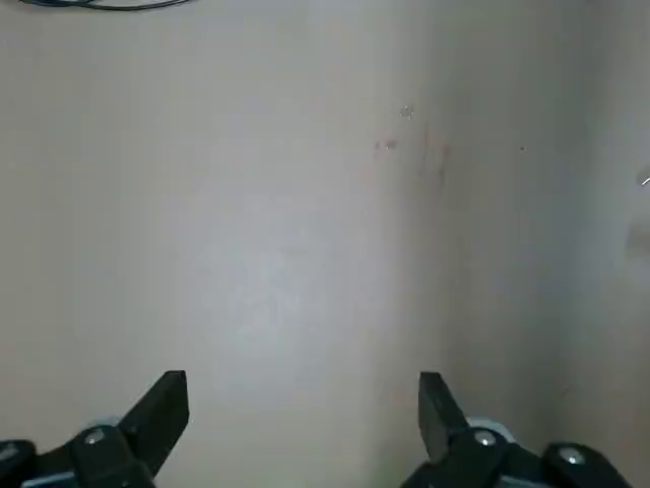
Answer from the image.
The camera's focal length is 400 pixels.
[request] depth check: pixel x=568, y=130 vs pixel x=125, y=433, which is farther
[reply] Pixel x=568, y=130, it's more distant.
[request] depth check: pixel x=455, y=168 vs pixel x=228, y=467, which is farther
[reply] Pixel x=228, y=467, it's more distant.
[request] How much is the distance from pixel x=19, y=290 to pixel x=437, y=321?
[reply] Straight line: 68.6 cm.
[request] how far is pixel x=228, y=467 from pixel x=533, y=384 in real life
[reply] Approximately 53.4 cm.
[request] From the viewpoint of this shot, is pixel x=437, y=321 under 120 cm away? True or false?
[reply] true
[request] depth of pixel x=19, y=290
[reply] Approximately 64.8 cm.
